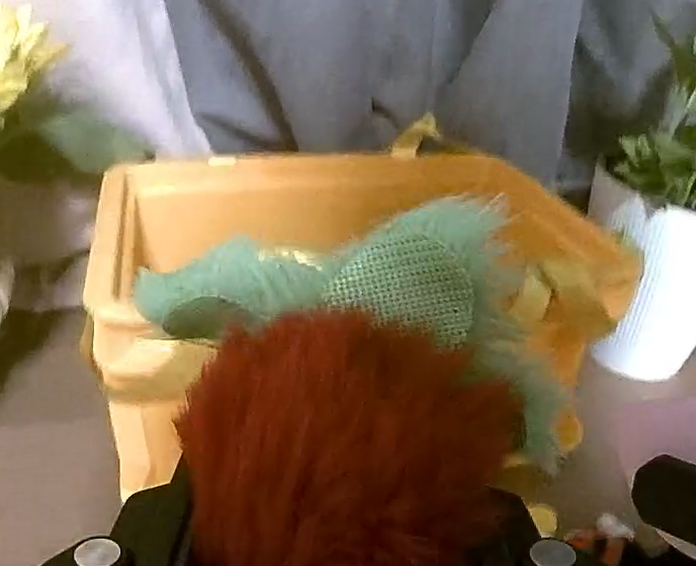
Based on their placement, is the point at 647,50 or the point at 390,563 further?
the point at 647,50

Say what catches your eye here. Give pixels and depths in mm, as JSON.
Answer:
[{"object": "furry carrot plush", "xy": [341, 536], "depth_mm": 78}]

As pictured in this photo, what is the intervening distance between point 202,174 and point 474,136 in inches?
8.62

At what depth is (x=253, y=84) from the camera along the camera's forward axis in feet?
1.591

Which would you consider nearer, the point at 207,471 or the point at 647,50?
the point at 207,471

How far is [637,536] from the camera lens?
330mm

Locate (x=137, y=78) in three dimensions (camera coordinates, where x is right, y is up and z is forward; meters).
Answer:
(-0.152, 0.148, 0.417)

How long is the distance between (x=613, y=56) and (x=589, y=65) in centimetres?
2.7

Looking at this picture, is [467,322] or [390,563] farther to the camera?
[467,322]

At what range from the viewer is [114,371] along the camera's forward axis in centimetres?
25.6

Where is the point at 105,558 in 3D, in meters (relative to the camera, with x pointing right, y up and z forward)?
(-0.032, -0.037, 0.073)

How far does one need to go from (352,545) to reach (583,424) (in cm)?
39.1

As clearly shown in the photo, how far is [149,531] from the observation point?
0.273 ft

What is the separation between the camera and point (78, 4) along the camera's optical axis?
0.363 m

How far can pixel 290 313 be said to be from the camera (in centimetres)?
10.6

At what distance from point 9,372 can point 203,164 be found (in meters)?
0.214

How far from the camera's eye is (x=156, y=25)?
0.449m

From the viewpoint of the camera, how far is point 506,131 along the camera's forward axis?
48.0 cm
